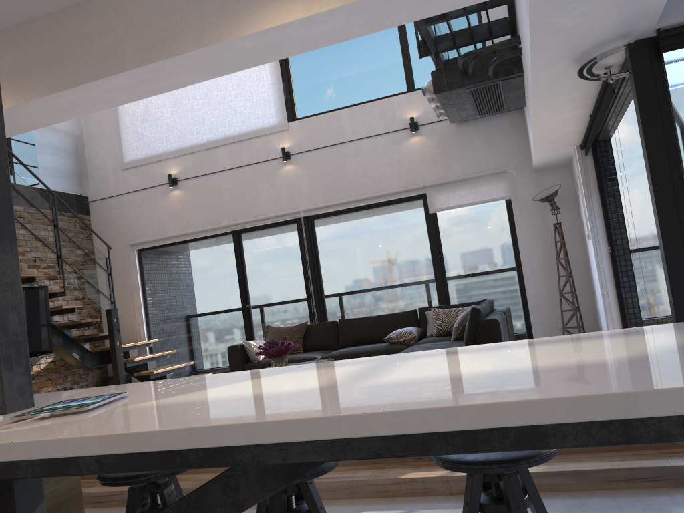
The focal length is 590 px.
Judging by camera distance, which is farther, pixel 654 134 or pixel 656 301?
pixel 656 301

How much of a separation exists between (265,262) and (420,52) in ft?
12.5

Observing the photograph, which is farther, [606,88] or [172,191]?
[172,191]

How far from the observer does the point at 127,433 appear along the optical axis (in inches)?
39.5

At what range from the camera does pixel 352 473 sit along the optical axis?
134 inches

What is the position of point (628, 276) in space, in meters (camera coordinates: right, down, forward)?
(2.68, 0.11, 5.54)

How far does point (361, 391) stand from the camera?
1.08 meters

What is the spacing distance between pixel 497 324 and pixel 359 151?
3447 mm

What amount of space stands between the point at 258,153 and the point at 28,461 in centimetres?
703

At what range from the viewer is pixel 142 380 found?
779 centimetres

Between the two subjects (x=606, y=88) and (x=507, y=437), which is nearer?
(x=507, y=437)

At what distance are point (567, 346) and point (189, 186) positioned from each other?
24.4ft

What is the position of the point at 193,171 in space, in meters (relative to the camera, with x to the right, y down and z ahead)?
(-2.05, -1.30, 8.16)

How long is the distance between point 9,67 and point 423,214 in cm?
487

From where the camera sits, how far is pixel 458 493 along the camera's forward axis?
309 cm

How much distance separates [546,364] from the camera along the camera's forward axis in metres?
1.10

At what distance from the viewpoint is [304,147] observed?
7.65 metres

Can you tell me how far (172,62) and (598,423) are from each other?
9.39 ft

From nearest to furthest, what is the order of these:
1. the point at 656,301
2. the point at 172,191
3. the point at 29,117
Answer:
the point at 29,117 → the point at 656,301 → the point at 172,191

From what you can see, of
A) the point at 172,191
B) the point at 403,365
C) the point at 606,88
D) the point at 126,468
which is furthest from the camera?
the point at 172,191

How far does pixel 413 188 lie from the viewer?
715 cm

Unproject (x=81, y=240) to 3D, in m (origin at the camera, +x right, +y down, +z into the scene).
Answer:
(-3.12, -0.31, 7.09)

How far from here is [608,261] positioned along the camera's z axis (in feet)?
18.4
